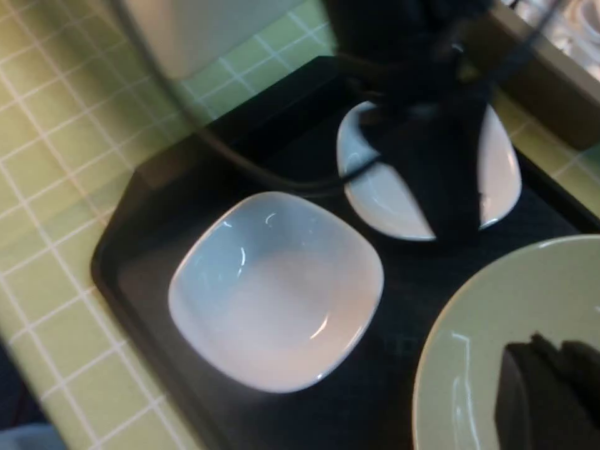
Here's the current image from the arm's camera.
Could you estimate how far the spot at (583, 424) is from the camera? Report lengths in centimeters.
Roughly 7.9cm.
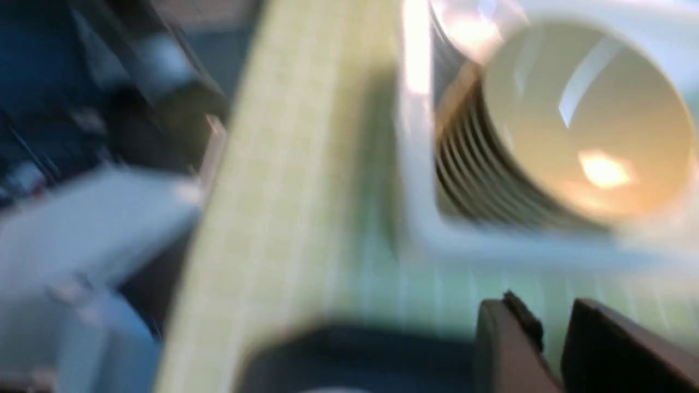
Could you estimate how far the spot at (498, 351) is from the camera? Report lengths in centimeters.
Roughly 9.0cm.
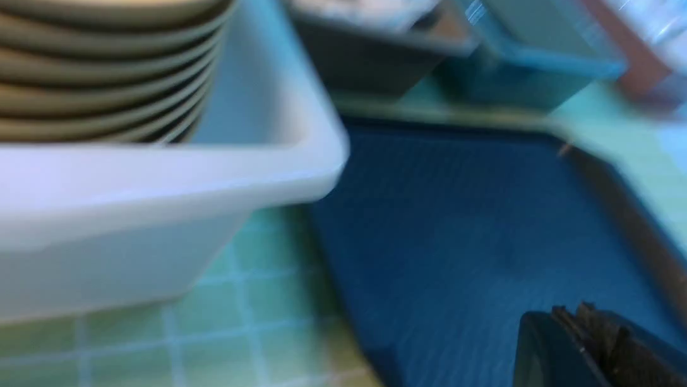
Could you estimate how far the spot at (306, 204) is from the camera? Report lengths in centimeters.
Roughly 41.5cm.
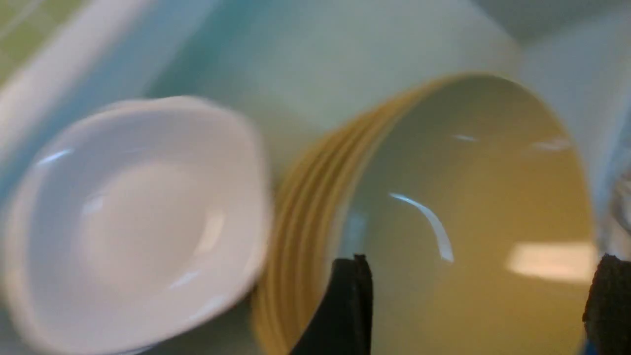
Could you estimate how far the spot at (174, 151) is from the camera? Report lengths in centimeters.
Roughly 27.4cm.
